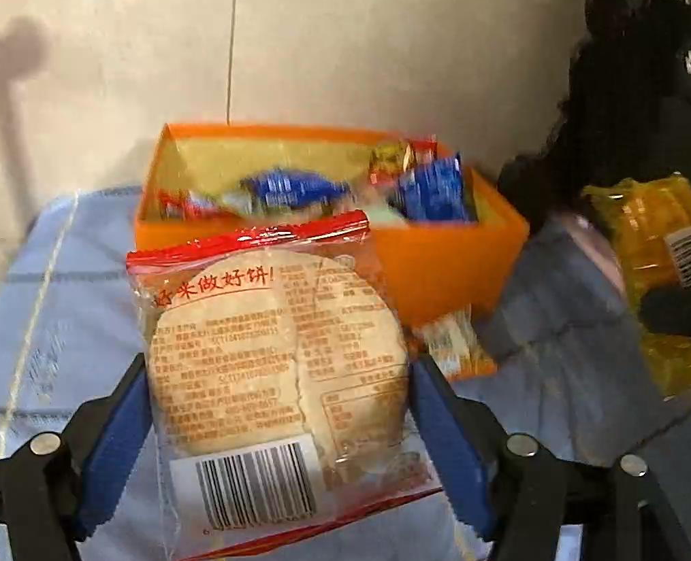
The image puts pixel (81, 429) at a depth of 7.0 cm.
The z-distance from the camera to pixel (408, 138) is 48.8 cm.
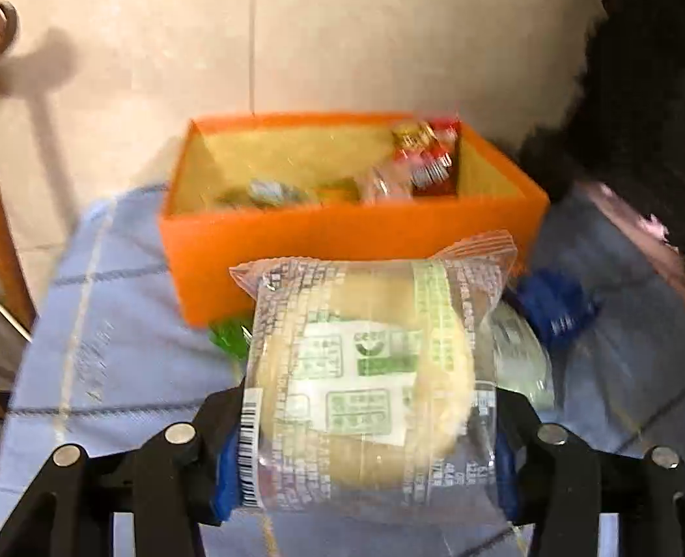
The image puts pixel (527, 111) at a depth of 54.6 cm.
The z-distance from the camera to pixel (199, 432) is 7.7 cm.
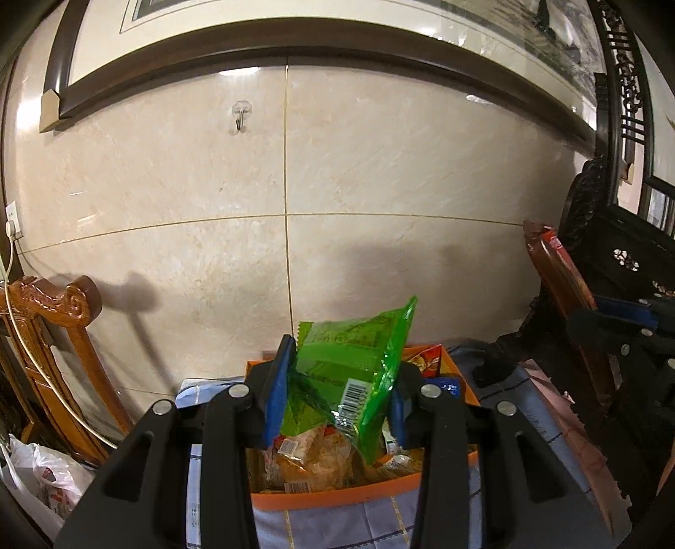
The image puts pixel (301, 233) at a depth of 34.6 cm.
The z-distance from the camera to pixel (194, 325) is 39.6 cm.
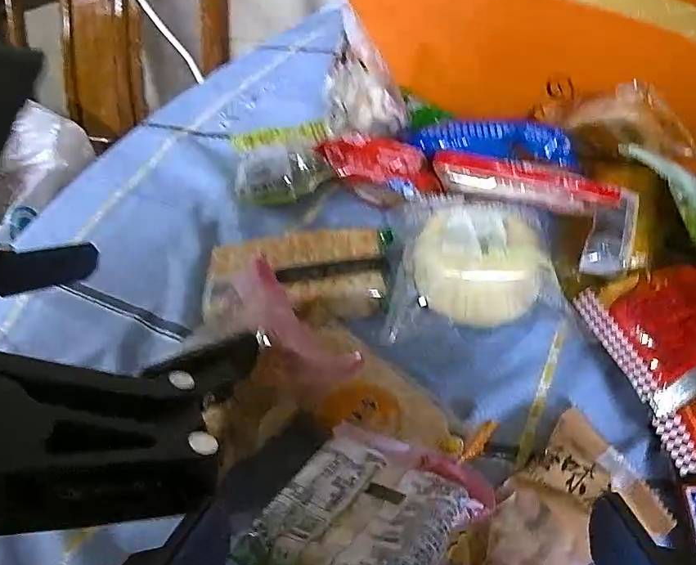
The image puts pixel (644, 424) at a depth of 19.4 cm.
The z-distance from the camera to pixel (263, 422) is 18.2 cm.
